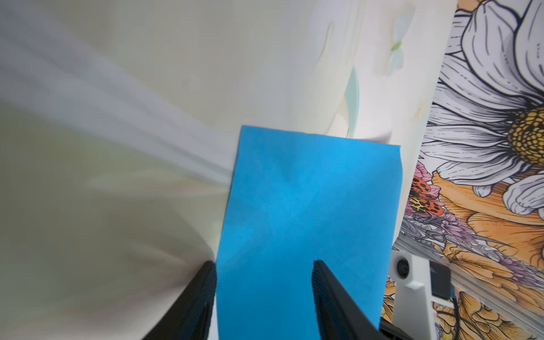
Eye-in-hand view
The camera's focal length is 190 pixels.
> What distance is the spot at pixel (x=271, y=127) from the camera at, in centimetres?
8.4cm from the camera.
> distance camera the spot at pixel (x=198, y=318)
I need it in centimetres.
The spot at pixel (x=198, y=318) sits about 7.4cm away.
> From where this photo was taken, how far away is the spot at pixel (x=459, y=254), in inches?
Approximately 21.3in.
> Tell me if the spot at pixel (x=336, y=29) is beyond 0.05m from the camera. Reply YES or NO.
YES
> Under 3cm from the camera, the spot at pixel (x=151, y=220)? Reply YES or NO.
NO
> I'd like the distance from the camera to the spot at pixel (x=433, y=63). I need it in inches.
8.1in.
